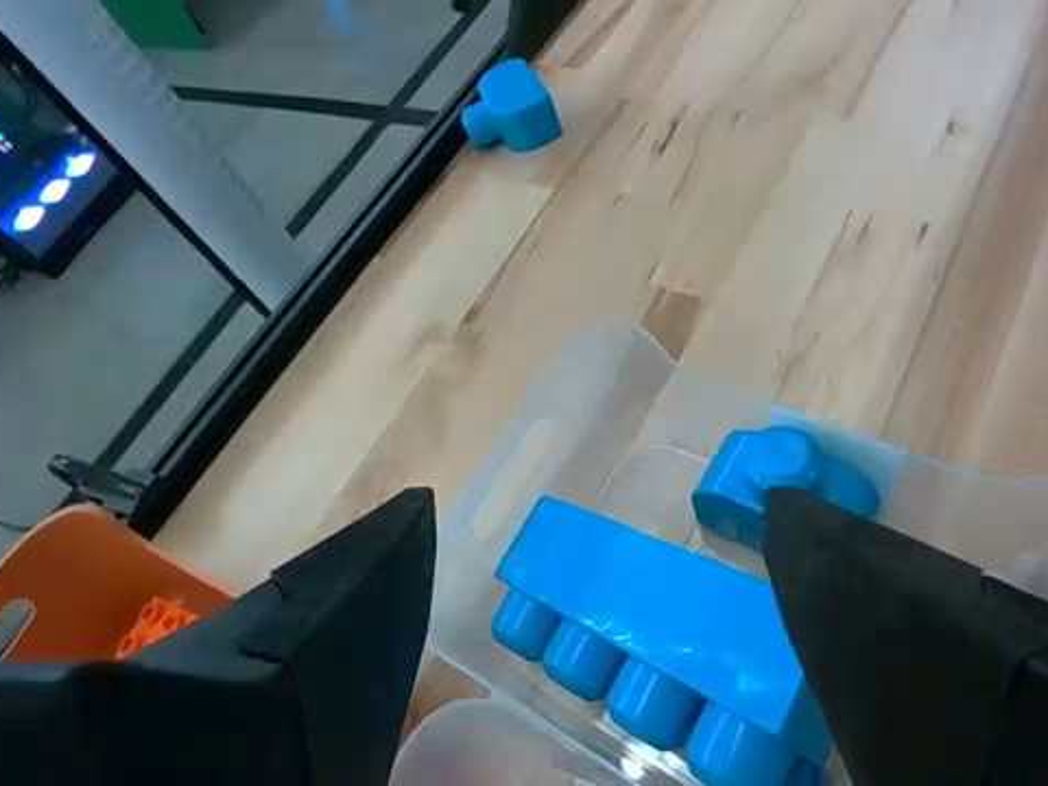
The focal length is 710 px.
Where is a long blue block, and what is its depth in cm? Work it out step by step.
Location: (649, 625)
Edge pixels: (621, 724), (724, 567)
Size in the image = √((724 − 621)² + (724 − 567)²) = 188 px
Real size ≈ 5.8 cm
Distance from the camera = focal length × real size ÷ size in the image = 710 × 5.8 ÷ 188 = 21.9 cm
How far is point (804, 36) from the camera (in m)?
0.46
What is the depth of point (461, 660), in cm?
30.4
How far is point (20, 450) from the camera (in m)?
1.88
